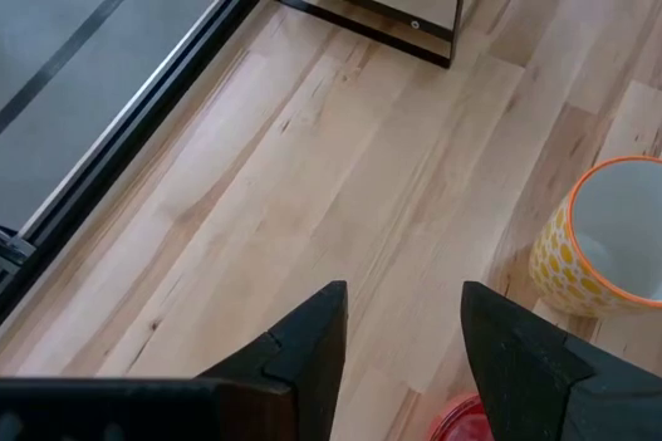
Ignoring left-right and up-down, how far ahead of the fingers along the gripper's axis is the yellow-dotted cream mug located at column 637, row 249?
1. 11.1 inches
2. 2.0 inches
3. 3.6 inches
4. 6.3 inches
4
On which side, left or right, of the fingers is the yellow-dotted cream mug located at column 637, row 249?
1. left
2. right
2
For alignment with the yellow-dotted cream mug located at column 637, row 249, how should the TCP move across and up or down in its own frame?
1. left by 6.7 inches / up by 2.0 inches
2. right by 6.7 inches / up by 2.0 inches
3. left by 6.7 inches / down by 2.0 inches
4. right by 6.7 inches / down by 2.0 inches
4
